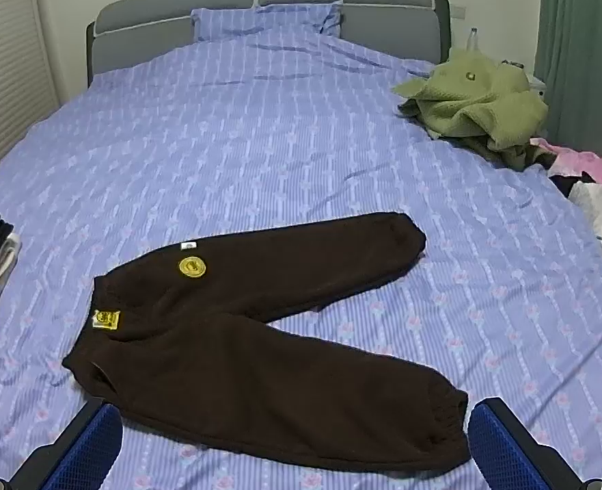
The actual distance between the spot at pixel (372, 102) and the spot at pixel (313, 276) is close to 825 millimeters.
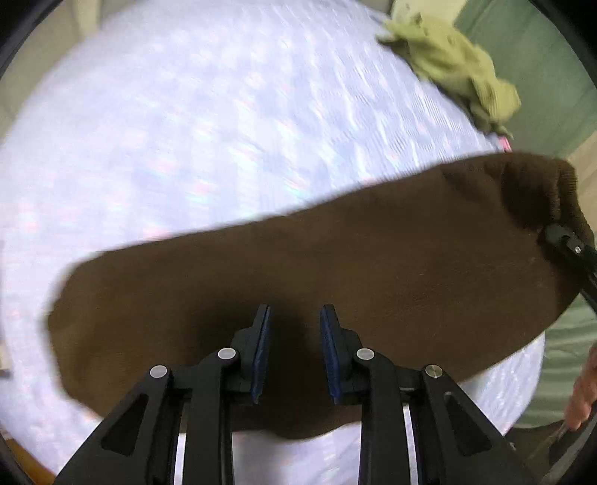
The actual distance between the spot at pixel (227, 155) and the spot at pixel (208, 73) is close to 191 millimeters.
